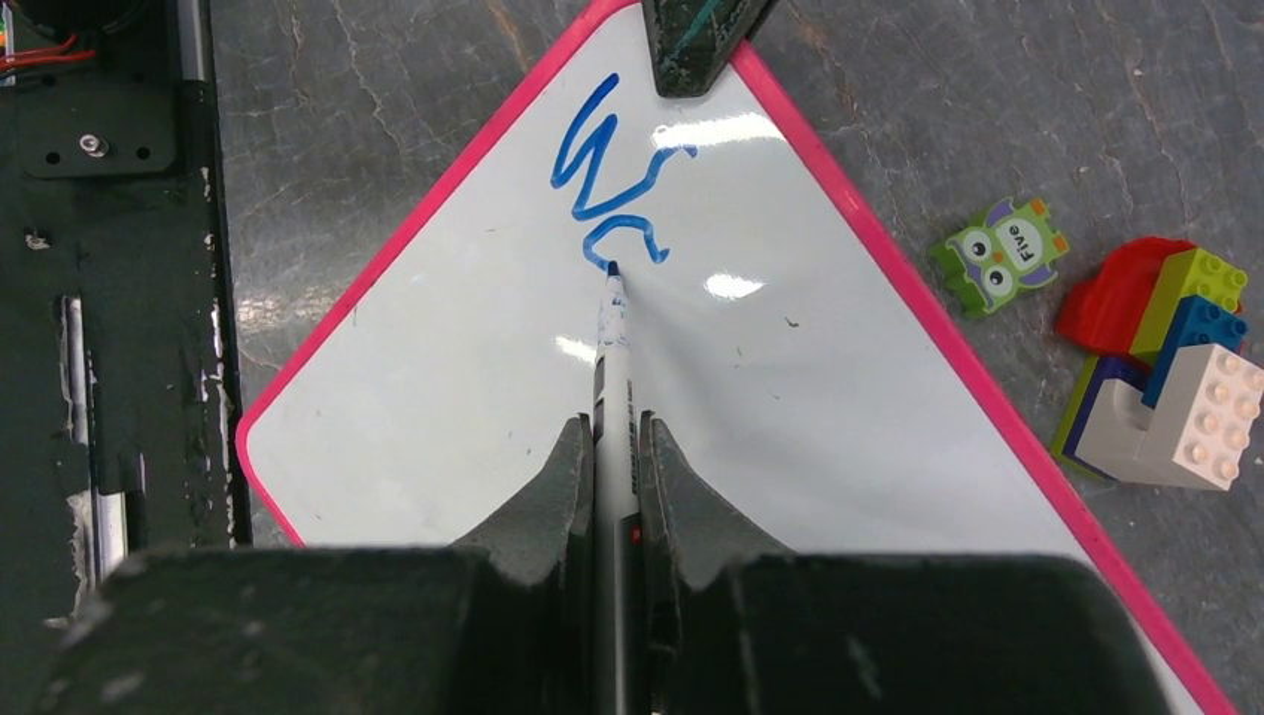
the green owl eraser real width	6.9 cm
the white marker depth from viewpoint	9.5 cm
the board at column 814, row 380 to the white marker at column 616, row 499 straight line	9.3 cm
